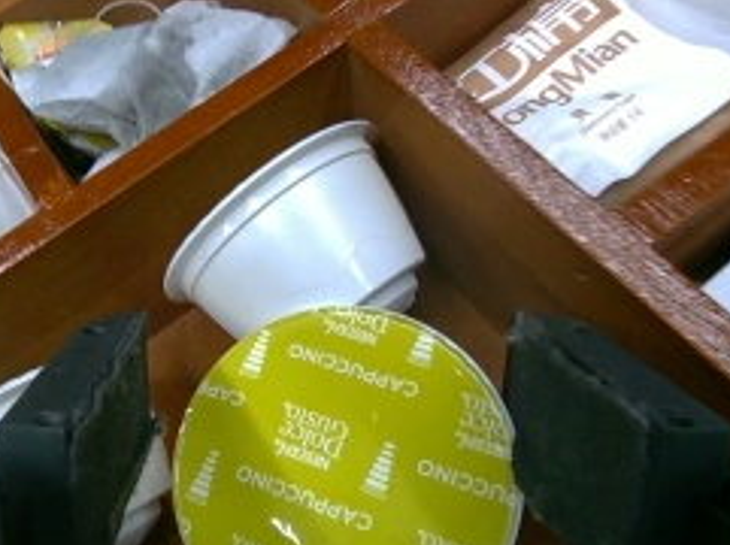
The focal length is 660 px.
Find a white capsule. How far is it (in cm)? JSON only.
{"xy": [304, 234], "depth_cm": 11.3}
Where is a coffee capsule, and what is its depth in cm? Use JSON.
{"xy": [349, 479], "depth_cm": 10.0}
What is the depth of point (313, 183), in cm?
11.4
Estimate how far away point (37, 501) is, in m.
0.067
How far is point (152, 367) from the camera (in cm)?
15.5
